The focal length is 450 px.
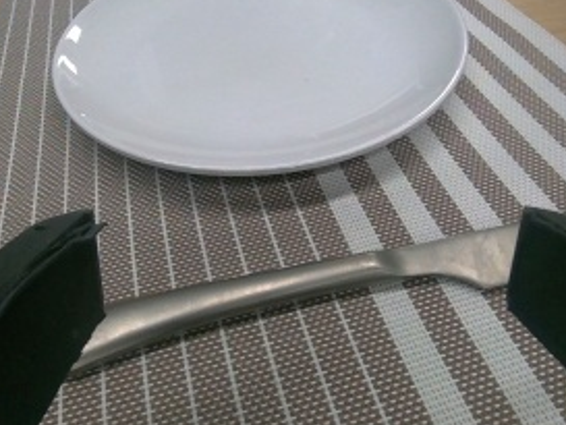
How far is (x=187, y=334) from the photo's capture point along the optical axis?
0.143 m

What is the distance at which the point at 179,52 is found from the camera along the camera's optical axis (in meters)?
0.233

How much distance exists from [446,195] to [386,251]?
0.122ft

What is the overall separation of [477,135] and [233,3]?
16.0cm

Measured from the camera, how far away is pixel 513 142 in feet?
0.630

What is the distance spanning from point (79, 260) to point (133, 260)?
3.28 inches

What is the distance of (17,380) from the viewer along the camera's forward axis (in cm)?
6.3

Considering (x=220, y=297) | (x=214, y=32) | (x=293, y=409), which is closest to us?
(x=293, y=409)

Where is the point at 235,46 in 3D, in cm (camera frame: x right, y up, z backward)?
(-2.6, 8.8, -23.6)

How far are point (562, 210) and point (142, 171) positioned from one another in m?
0.164

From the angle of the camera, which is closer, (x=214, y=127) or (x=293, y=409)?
(x=293, y=409)

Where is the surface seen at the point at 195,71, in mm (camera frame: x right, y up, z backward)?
(-44, 71, -223)

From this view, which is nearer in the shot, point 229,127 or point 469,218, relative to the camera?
point 469,218

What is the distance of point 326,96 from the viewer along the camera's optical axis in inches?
8.15

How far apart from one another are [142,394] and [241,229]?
0.065 m

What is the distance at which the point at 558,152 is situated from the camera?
18.8 centimetres

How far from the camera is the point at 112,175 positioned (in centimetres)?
18.7

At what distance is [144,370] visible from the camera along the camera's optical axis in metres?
0.136

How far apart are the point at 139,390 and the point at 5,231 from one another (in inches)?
3.51

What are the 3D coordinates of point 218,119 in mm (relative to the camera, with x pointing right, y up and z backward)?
(-29, 42, -199)

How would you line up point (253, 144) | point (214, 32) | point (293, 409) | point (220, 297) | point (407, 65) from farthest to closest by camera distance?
point (214, 32)
point (407, 65)
point (253, 144)
point (220, 297)
point (293, 409)

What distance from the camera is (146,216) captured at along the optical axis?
17.3 cm

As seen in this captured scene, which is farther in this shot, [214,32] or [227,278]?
[214,32]
